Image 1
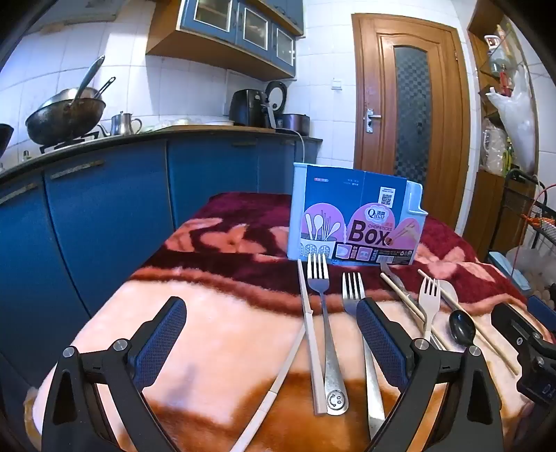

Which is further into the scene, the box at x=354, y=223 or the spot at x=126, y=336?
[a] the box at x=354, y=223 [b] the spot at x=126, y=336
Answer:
a
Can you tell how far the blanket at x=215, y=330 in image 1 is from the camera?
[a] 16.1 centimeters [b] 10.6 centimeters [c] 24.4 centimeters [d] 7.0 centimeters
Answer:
a
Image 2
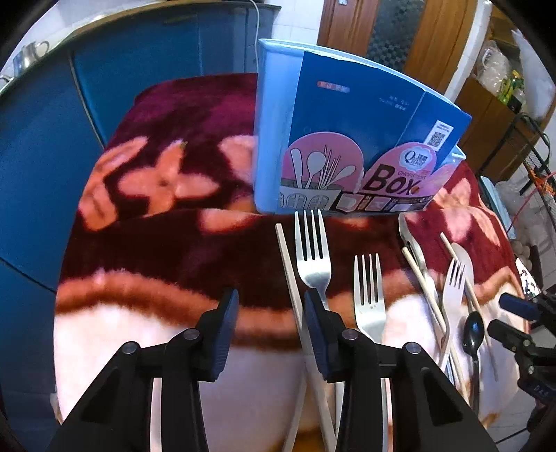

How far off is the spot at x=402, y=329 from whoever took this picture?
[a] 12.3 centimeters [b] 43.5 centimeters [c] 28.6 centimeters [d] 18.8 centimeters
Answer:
a
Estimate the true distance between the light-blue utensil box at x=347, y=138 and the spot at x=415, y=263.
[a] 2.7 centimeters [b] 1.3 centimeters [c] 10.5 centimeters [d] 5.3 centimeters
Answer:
c
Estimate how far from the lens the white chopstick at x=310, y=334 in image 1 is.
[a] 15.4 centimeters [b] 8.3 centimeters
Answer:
a
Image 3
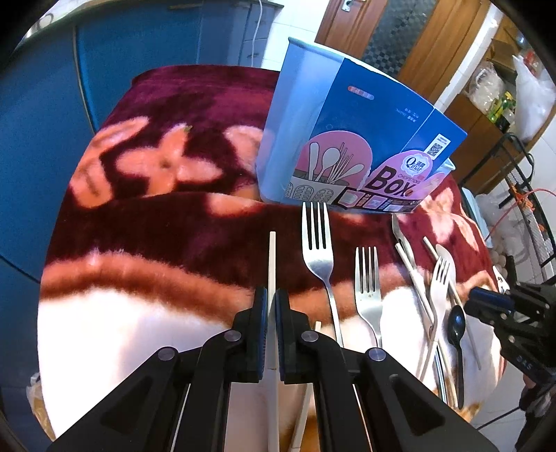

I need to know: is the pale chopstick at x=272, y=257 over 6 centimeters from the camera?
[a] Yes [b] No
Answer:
a
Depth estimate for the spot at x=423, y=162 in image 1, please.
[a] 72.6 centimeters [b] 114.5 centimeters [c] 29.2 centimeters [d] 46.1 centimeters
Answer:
b
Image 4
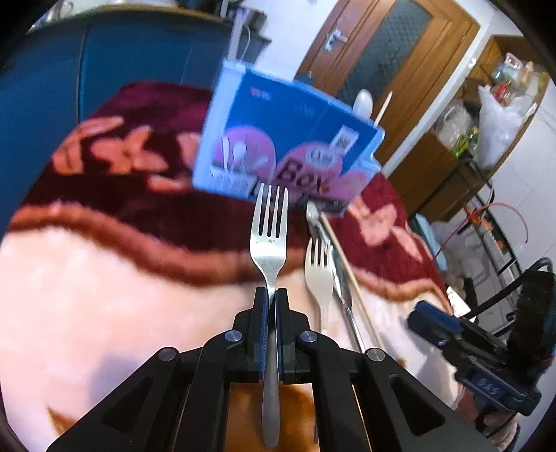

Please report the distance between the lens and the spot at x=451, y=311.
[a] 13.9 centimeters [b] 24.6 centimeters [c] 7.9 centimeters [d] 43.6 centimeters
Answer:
b
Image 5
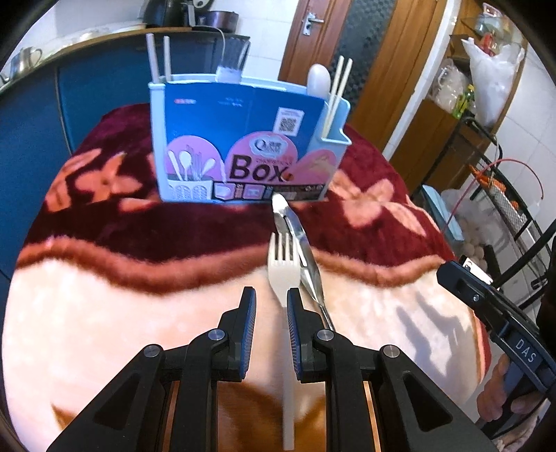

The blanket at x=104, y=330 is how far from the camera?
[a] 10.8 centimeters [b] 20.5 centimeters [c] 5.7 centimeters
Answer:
a
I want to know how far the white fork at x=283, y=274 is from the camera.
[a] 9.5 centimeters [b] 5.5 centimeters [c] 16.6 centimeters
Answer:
c
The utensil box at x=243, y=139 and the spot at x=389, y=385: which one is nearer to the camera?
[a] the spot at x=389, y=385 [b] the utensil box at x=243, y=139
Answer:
a
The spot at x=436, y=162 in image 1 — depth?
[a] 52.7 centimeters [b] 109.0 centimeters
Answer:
b
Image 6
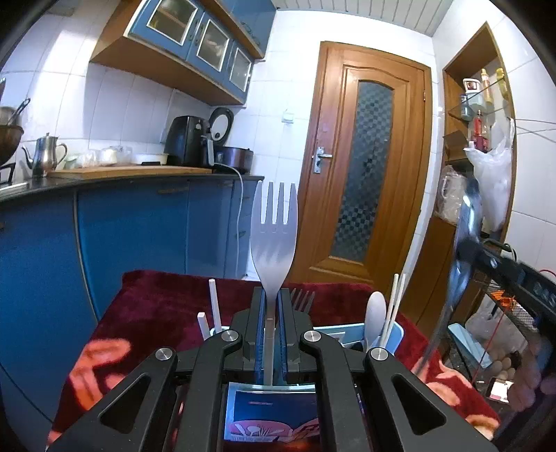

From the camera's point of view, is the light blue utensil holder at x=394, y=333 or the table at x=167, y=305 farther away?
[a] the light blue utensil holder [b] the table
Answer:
b
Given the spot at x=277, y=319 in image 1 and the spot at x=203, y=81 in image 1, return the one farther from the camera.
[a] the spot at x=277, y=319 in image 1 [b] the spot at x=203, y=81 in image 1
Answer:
b
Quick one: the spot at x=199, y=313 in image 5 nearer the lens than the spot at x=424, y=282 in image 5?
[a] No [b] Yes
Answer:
b
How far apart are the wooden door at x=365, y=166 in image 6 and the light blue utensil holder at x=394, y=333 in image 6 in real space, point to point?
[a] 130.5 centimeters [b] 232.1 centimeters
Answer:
a
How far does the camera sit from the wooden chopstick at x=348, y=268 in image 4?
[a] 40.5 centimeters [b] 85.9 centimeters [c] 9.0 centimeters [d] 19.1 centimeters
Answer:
d
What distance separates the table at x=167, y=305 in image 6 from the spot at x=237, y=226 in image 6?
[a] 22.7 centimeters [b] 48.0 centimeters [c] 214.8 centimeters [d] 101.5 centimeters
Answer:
d
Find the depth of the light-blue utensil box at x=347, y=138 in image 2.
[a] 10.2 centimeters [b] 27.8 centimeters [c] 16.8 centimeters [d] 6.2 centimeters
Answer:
a
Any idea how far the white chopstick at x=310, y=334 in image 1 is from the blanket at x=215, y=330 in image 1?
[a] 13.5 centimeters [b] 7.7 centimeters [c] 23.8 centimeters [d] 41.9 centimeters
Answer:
b
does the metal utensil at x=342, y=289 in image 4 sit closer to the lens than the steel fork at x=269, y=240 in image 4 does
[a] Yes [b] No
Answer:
b
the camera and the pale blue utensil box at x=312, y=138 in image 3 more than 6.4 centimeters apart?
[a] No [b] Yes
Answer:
b
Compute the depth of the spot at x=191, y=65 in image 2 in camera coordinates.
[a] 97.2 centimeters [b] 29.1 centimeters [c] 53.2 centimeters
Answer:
c
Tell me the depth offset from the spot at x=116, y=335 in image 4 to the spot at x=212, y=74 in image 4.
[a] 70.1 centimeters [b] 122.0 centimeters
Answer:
a
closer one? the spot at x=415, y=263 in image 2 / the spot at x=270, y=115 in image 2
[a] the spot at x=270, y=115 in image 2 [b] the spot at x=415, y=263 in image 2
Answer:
a
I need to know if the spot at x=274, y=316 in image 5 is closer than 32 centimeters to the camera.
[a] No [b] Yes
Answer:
b
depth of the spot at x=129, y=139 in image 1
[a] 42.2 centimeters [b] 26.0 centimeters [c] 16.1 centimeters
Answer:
a
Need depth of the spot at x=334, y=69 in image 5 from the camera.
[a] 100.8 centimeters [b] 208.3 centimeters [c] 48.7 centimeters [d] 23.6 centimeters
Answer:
a
